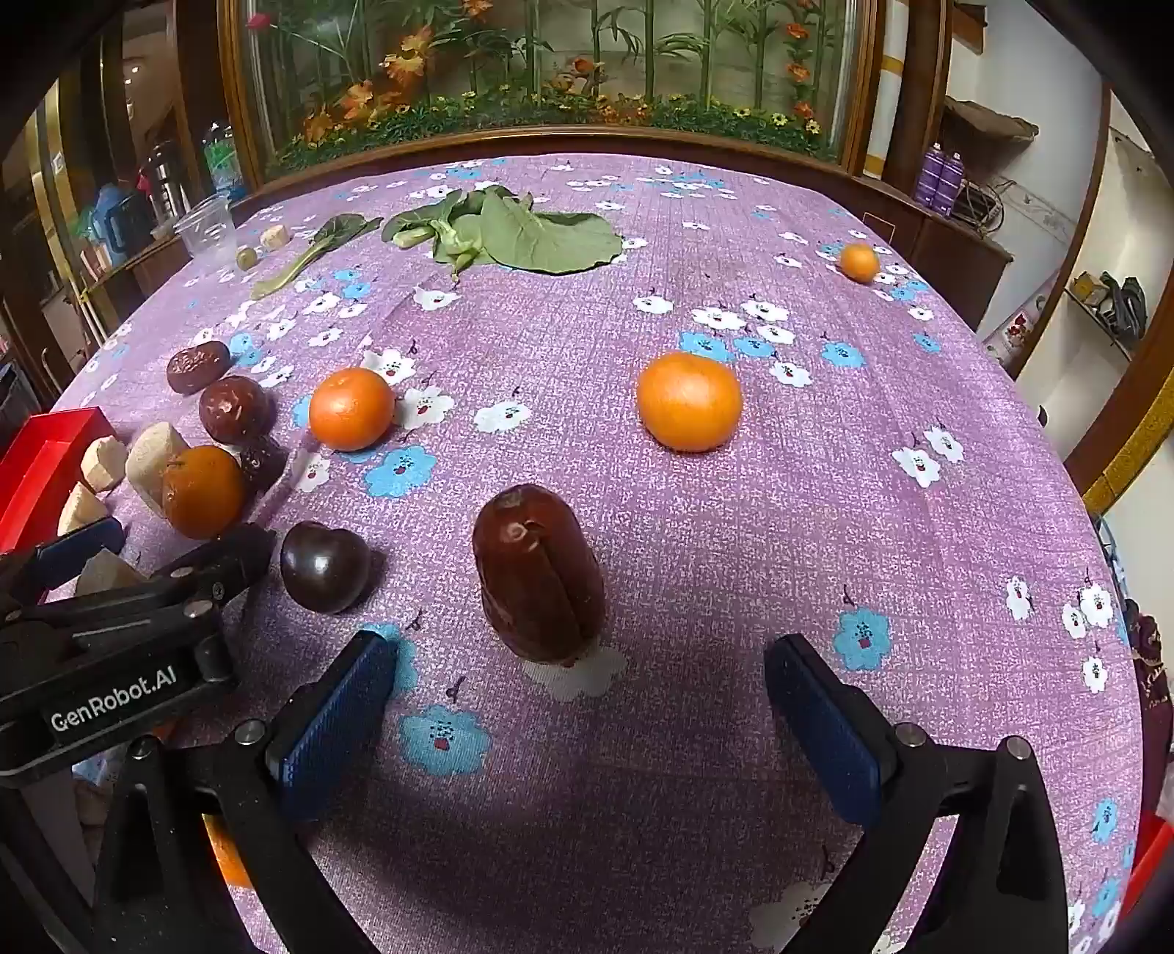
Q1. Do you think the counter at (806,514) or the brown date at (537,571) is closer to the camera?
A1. The brown date

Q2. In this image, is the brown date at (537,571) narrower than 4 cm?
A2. Yes

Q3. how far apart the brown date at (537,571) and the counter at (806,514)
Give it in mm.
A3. Roughly 102 mm

